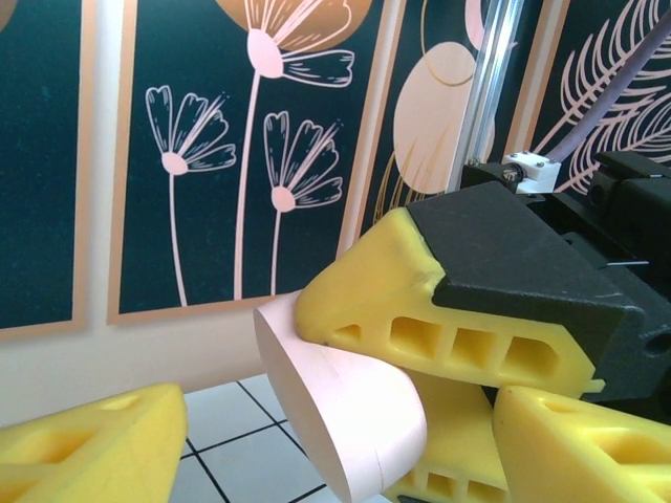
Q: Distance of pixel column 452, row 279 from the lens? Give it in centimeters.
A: 8.2
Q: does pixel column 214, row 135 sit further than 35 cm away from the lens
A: yes
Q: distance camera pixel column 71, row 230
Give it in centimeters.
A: 38.8
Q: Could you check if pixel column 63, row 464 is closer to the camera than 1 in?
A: no
